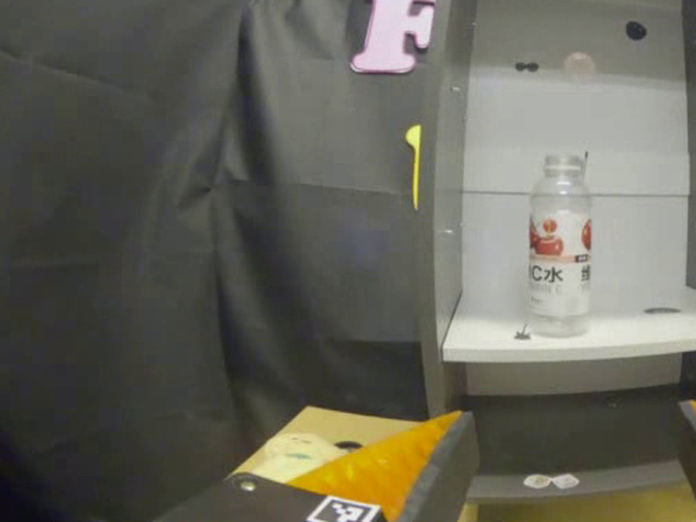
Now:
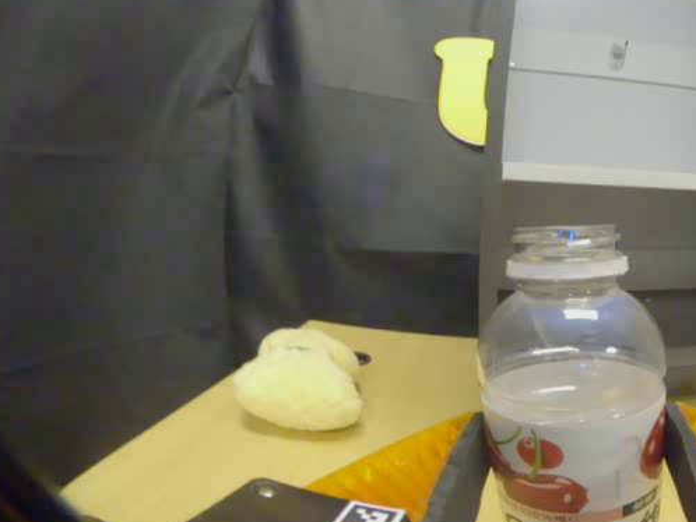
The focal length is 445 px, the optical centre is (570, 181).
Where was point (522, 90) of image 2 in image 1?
[477, 215]
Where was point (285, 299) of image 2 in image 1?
[283, 379]
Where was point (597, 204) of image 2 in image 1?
hidden
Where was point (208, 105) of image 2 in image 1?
[189, 204]
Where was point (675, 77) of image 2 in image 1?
[639, 185]
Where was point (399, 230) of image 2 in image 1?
[382, 323]
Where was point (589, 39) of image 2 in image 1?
[546, 153]
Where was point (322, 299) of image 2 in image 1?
[317, 381]
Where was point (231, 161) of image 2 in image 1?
[218, 255]
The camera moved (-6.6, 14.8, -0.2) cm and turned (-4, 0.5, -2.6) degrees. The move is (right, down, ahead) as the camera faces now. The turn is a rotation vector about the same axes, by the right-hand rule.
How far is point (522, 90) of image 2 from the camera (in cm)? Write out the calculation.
Same point in image 1: (477, 215)
Lens distortion: too large to triangulate
Depth ≈ 62.8 cm
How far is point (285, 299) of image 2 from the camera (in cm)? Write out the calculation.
Same point in image 1: (283, 379)
Lens distortion: too large to triangulate
Depth ≈ 80.0 cm
